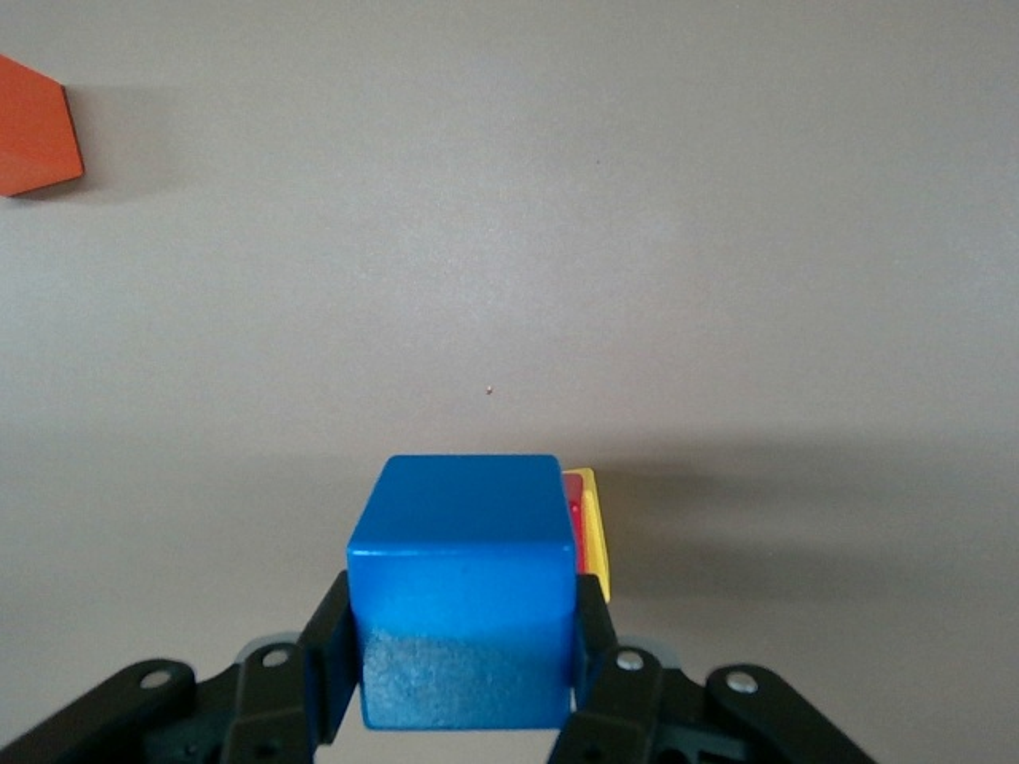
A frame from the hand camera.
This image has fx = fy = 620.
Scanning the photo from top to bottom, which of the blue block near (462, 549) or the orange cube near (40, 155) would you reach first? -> the orange cube
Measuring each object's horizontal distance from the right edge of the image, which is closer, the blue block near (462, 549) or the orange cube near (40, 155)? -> the blue block
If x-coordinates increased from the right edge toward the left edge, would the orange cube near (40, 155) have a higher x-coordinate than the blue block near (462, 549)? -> yes
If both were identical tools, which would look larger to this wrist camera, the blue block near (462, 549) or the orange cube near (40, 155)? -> the blue block
